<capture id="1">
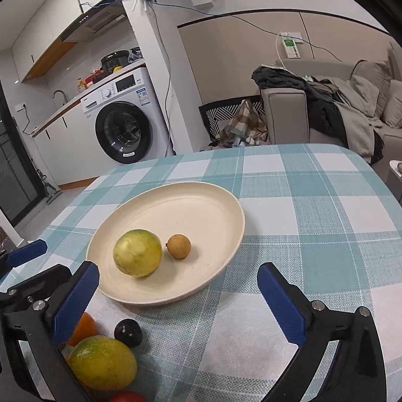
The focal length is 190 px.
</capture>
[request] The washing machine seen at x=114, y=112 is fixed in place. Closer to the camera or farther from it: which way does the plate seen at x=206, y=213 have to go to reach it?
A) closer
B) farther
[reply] B
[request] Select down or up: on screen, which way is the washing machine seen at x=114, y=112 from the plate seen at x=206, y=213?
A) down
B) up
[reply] B
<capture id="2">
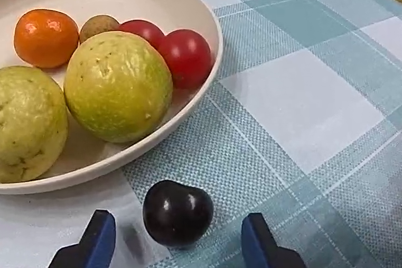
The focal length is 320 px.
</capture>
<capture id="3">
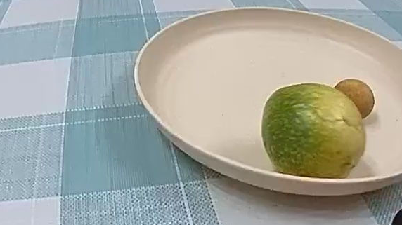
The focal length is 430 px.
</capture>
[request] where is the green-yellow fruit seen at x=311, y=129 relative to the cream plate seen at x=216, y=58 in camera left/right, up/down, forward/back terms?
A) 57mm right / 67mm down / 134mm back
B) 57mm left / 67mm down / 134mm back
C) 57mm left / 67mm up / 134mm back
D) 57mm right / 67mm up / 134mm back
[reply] A
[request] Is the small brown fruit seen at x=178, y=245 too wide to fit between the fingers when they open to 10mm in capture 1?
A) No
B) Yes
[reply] B
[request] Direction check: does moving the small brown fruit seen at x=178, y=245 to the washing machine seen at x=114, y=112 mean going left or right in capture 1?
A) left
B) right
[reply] A
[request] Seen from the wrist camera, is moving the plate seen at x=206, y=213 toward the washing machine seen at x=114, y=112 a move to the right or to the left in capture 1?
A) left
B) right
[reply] A
